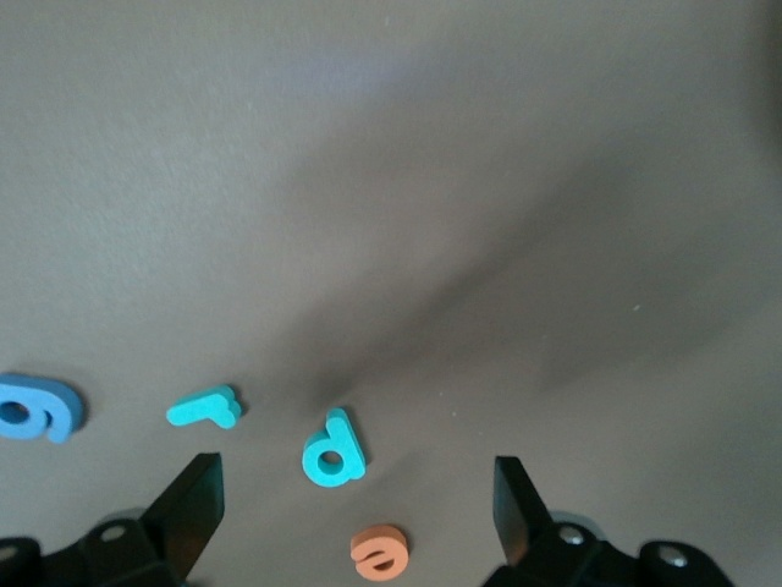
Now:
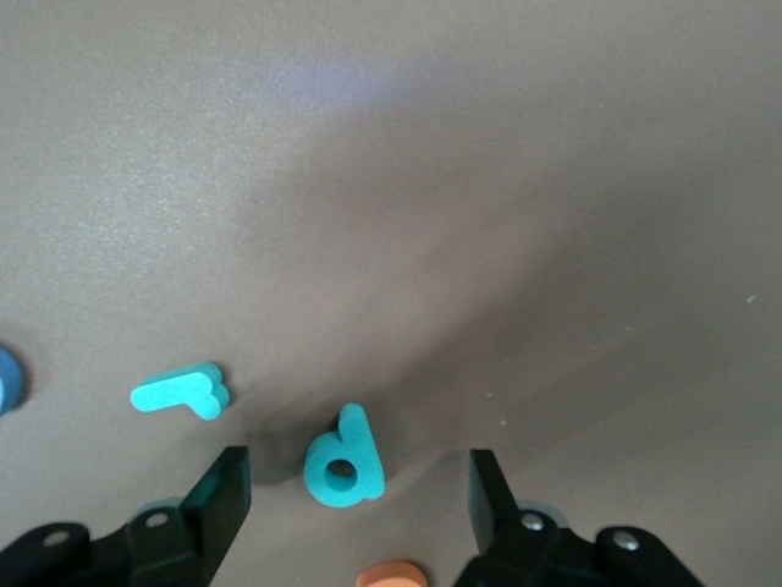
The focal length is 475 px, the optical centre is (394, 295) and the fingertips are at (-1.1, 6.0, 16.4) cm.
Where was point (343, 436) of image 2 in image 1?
[330, 434]
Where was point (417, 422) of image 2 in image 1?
[388, 419]
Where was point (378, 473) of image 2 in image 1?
[359, 460]
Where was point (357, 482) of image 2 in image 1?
[344, 467]
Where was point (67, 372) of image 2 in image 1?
[117, 399]
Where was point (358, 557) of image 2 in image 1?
[348, 523]
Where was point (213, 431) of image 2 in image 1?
[231, 436]
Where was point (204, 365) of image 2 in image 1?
[221, 387]
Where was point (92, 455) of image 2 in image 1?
[139, 461]
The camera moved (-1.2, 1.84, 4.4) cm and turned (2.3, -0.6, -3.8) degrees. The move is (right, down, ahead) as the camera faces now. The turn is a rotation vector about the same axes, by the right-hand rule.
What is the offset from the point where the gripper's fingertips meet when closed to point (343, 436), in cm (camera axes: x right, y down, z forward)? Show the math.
Match in image 1: (330, 434)
Lens distortion: small, but the shift is too small to rely on once the turn is undone
Depth ≈ 14.7 cm
Right of the camera = (x − centre x) × depth ÷ focal length = (343 − 394) × 14.7 ÷ 475 = -1.6 cm
Down from the camera = (y − centre y) × depth ÷ focal length = (436 − 295) × 14.7 ÷ 475 = 4.4 cm
Offset = (right, down, depth) − fingertips = (-1.6, 4.4, 14.7) − (-1.1, 6.0, 16.4) = (-0.5, -1.6, -1.7) cm
Would the fingertips close on that exact spot? maybe
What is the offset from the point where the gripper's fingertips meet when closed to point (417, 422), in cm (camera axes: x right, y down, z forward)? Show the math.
Match in image 1: (388, 419)
Lens distortion: small
With the camera's turn undone = (388, 419) rotated by (-2.3, 0.6, 3.8) degrees = (384, 439)
Parallax in x = 384 − 417 = -33 px
Pixels from centre = 384 − 394 = -10 px
Depth = (focal length × move right − pixels from centre × move ahead) ÷ parallax = (475 × (-1.2) − (-10) × 4.4) ÷ (-33) = (-570 − (-44)) ÷ (-33) = -526 ÷ (-33) = 15.9 cm
Right of the camera = (x − centre x) × depth ÷ focal length = (417 − 394) × 15.9 ÷ 475 = 0.8 cm
Down from the camera = (y − centre y) × depth ÷ focal length = (422 − 295) × 15.9 ÷ 475 = 4.3 cm
Offset = (right, down, depth) − fingertips = (0.8, 4.3, 15.9) − (-1.1, 6.0, 16.4) = (1.9, -1.7, -0.5) cm
Would the fingertips close on that exact spot? maybe
